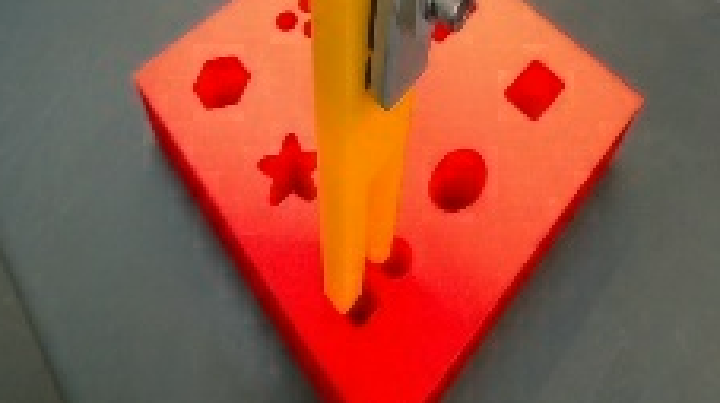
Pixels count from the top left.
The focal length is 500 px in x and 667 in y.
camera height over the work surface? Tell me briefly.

The lens's height over the work surface is 0.281 meters.

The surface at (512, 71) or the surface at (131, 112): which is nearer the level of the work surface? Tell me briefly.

The one that's lower is the surface at (131, 112).

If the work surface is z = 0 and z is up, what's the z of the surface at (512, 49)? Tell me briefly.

The surface at (512, 49) is 0.049 meters above the work surface.

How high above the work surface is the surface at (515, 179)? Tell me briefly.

The surface at (515, 179) is 0.049 meters above the work surface.

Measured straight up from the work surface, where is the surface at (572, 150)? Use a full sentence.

Measured up from the work surface, the surface at (572, 150) is at 0.049 meters.

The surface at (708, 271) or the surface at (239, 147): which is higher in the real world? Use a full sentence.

Of the surface at (708, 271) and the surface at (239, 147), the surface at (239, 147) is higher.

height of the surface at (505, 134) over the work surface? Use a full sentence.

Relative to the work surface, the height of the surface at (505, 134) is 0.049 meters.

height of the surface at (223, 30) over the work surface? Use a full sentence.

Relative to the work surface, the height of the surface at (223, 30) is 0.050 meters.

